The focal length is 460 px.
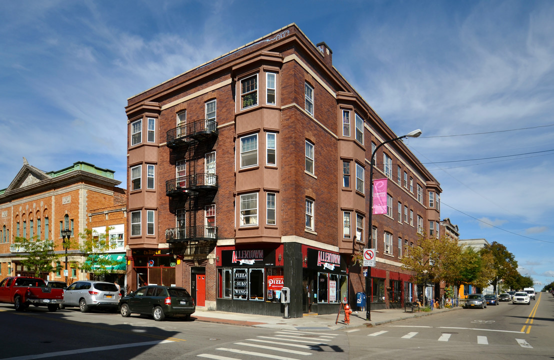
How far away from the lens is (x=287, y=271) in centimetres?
2470

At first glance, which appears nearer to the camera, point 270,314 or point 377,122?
point 270,314

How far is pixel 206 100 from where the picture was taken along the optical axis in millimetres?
30500

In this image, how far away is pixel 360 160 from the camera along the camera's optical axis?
33.0 meters

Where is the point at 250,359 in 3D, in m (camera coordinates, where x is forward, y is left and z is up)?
(10.98, 0.64, -4.33)

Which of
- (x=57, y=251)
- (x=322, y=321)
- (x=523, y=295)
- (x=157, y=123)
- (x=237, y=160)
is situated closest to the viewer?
(x=322, y=321)

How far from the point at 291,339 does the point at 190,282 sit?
15538 millimetres

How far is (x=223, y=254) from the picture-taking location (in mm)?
27797

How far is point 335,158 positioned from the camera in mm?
31141

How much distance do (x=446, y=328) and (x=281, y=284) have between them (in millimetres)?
8584

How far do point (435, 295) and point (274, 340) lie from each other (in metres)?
44.6

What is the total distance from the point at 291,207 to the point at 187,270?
30.4ft

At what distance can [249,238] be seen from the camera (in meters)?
25.7

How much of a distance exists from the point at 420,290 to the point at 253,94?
1291 inches

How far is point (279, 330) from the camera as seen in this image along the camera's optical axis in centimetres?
1906

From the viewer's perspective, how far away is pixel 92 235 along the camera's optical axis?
40.5 m

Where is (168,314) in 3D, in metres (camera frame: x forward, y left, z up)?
(21.02, 4.99, -6.21)

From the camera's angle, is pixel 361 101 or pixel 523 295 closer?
pixel 361 101

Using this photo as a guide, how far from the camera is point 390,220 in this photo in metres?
40.8

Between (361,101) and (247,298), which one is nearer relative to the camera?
(247,298)

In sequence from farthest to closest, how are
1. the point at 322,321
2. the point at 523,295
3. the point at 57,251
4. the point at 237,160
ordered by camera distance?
the point at 523,295
the point at 57,251
the point at 237,160
the point at 322,321

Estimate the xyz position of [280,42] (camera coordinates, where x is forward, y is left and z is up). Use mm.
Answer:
(26578, -190, 8005)

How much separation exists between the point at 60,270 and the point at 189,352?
34866 millimetres
